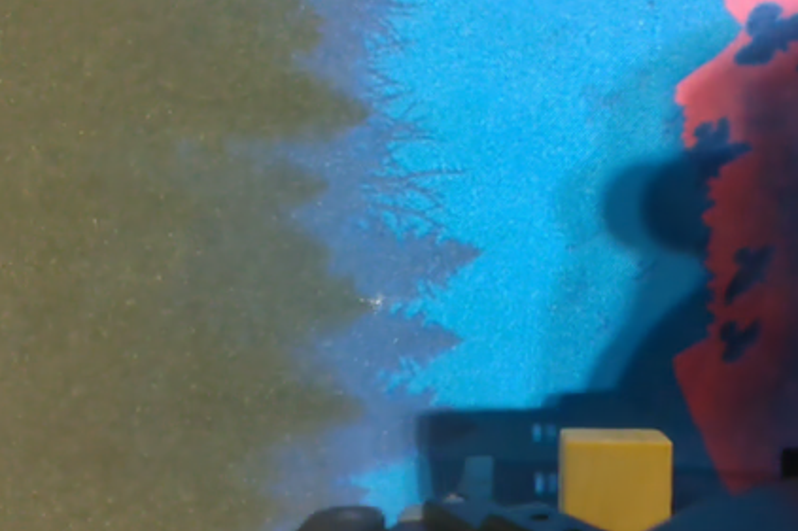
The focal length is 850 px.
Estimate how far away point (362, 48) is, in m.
0.239
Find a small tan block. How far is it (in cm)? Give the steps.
Pixel: (617, 462)
Edge pixels: (560, 484), (670, 484)
Apparent size = 670 - 560 = 110 px
Actual size ≈ 2.6 cm
Distance = focal length · actual size / apparent size = 850 · 2.6 / 110 = 20.1 cm
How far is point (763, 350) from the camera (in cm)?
24.0
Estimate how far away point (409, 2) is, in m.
0.239
